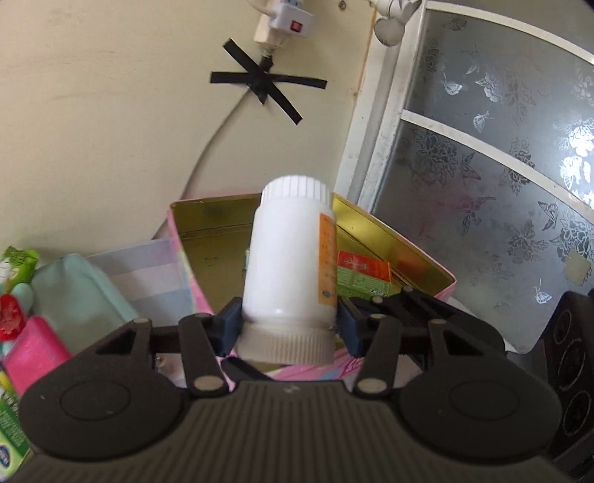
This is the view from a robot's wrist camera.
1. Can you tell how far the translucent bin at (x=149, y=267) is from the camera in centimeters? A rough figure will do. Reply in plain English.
Measured from the camera, the translucent bin at (x=149, y=267) is 35 cm away.
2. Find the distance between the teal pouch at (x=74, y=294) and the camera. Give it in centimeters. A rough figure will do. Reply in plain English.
In camera coordinates, the teal pouch at (x=74, y=294) has a depth of 25 cm.
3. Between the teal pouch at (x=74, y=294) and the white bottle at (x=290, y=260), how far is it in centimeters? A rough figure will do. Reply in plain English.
Between the white bottle at (x=290, y=260) and the teal pouch at (x=74, y=294), the distance is 29 cm.
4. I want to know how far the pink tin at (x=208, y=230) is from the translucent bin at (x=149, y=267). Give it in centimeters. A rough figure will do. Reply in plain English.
Measured in 3D, the distance from the pink tin at (x=208, y=230) to the translucent bin at (x=149, y=267) is 12 cm.
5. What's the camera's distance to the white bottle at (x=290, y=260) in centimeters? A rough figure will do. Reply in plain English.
From where the picture was taken, the white bottle at (x=290, y=260) is about 12 cm away.
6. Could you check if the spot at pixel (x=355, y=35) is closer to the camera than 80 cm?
Yes
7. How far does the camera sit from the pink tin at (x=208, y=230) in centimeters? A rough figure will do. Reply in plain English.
The camera is separated from the pink tin at (x=208, y=230) by 45 cm.
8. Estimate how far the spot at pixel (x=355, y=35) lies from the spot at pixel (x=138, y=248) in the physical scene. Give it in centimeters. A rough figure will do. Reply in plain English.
Going straight from the spot at pixel (x=138, y=248) to the spot at pixel (x=355, y=35) covers 58 cm.
